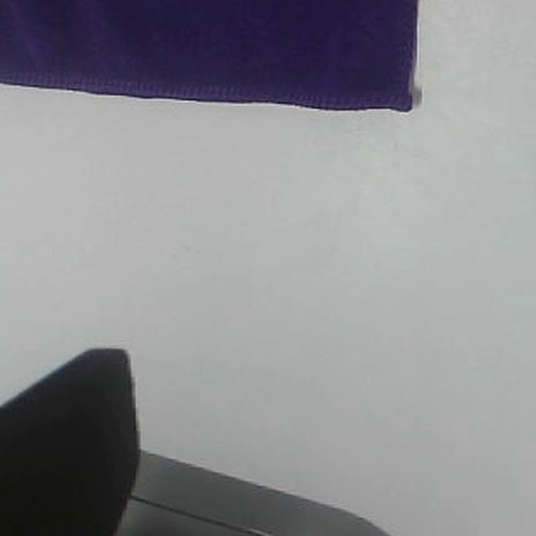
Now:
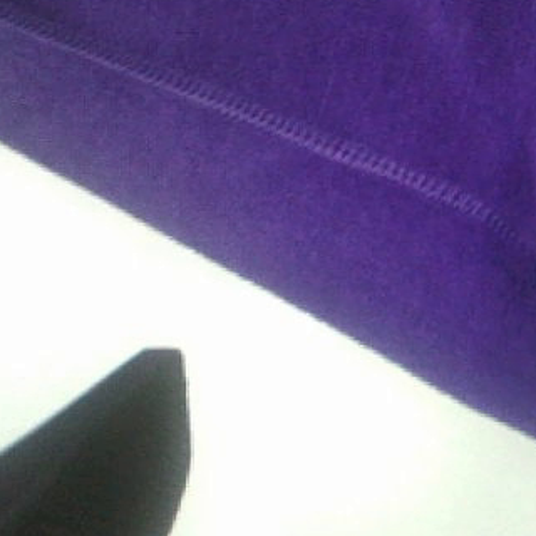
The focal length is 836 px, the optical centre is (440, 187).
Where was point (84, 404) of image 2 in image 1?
on the gripper
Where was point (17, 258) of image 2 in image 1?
out of view
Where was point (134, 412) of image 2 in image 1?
on the gripper
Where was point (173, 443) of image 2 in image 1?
on the gripper
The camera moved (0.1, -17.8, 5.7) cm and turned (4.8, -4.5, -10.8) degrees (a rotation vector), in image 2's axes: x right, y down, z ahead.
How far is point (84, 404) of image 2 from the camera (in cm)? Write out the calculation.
Match in image 1: it moves with the camera, so can't triangulate
Depth by eye: about 9.9 cm
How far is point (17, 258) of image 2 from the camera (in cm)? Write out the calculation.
Match in image 1: out of view, so can't triangulate
Depth by eye: about 27.6 cm
